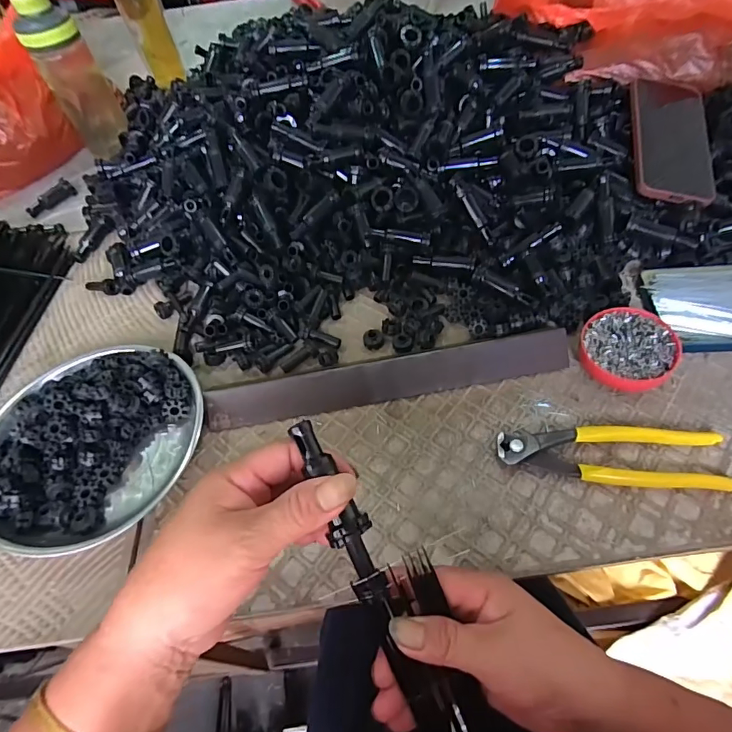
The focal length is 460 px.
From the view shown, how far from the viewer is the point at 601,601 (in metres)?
0.849

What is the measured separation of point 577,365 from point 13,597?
18.94 inches

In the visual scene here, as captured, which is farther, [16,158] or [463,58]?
[16,158]

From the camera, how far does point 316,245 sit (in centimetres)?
50.8

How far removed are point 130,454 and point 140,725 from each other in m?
0.231

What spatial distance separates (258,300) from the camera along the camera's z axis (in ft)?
1.498

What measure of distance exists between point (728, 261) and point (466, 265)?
0.846 ft

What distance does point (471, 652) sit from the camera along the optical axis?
0.238m

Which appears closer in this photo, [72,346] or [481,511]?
[481,511]

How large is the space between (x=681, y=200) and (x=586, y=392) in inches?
9.93

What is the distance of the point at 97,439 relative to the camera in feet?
1.289

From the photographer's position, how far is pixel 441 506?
1.122ft

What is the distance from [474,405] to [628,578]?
0.744 m

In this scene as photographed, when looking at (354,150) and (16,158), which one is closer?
(354,150)

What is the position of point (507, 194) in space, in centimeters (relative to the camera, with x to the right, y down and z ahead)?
(15.6, -18.7, 50.4)

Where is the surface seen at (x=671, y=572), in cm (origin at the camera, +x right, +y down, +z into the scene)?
(56.4, 38.1, 81.3)

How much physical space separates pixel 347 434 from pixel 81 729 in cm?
24.3

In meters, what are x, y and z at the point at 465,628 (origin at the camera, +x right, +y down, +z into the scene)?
(0.055, 0.143, 0.244)

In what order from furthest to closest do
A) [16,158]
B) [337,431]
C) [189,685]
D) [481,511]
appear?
1. [189,685]
2. [16,158]
3. [337,431]
4. [481,511]

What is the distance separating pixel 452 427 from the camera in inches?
14.99

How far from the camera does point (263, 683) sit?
0.937 m

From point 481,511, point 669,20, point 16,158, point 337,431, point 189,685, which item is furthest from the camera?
point 189,685

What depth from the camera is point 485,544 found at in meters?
0.321
